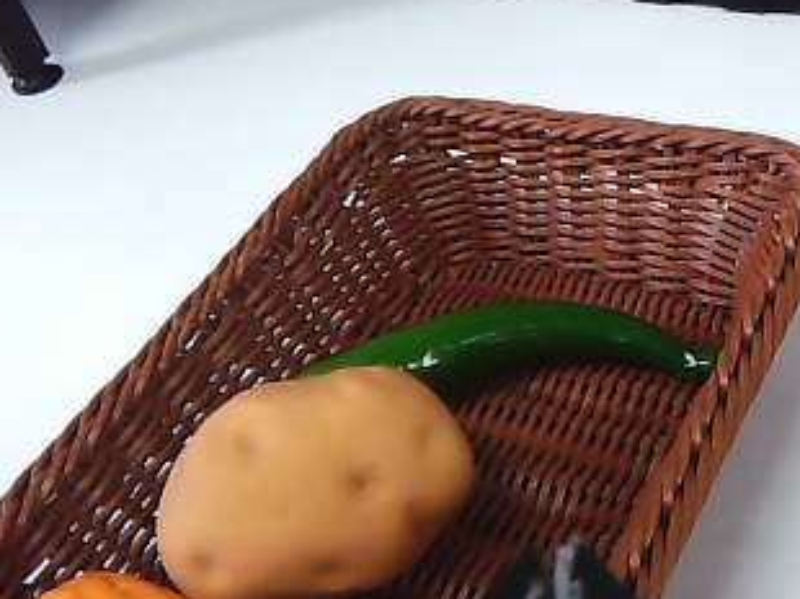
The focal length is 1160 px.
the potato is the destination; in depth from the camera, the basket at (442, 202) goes closer
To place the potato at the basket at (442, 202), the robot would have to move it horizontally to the right in the image.
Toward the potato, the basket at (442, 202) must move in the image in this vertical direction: down.
